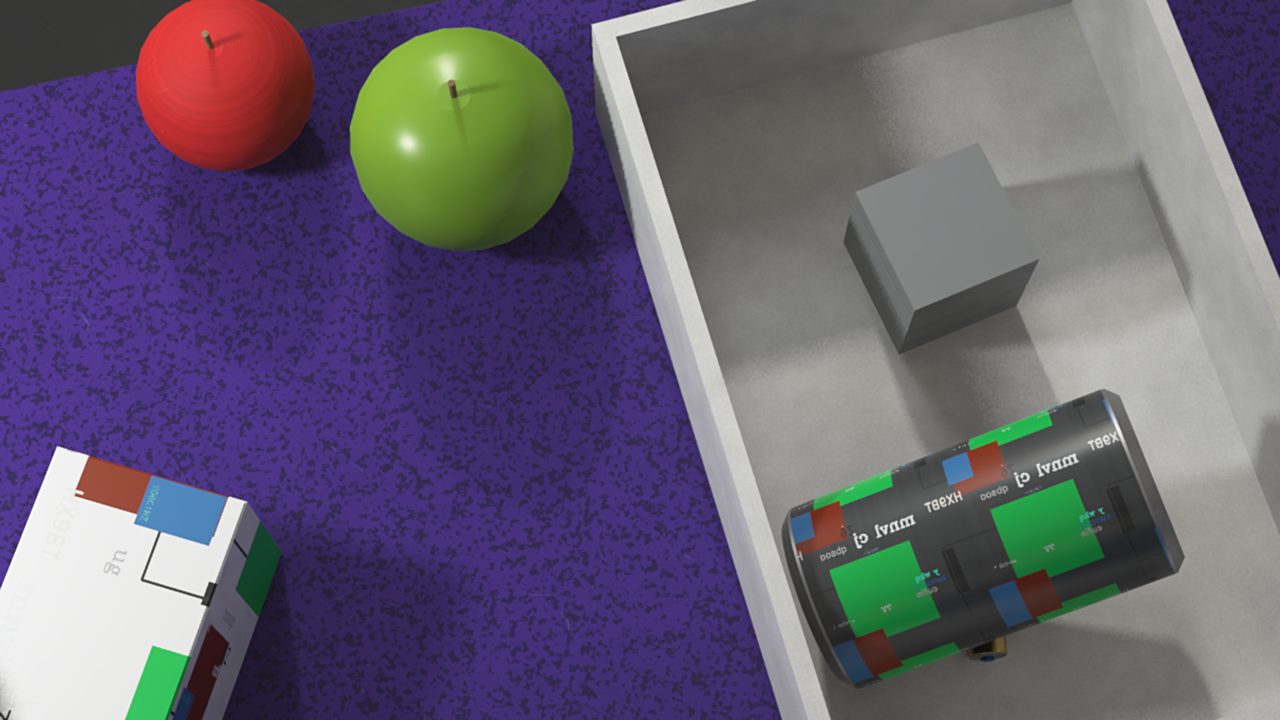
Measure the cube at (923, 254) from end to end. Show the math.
Physical span ~ 6.4 cm
Edges: (864, 284), (1013, 210)
Apparent span = sqrt((1013 - 864)**2 + (284 - 210)**2) = 166 px
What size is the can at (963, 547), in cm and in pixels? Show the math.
Physical span ~ 12.1 cm
Edges: (803, 609), (1151, 476)
Apparent span = sqrt((1151 - 803)**2 + (609 - 476)**2) = 373 px
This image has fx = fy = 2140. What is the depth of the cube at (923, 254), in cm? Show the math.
Distance from the camera = focal length * physical span / apparent span = 2140 * 6.4 / 166 = 82.5 cm
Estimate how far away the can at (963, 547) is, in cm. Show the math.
Distance from the camera = focal length * physical span / apparent span = 2140 * 12.1 / 373 = 69.4 cm
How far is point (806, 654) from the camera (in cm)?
69.2
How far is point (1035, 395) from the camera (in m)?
0.795
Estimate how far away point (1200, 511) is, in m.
0.781
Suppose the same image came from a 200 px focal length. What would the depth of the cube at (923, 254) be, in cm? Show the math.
Distance from the camera = focal length * physical span / apparent span = 200 * 6.4 / 166 = 7.7 cm
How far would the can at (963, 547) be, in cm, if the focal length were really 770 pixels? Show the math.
Distance from the camera = focal length * physical span / apparent span = 770 * 12.1 / 373 = 25.0 cm
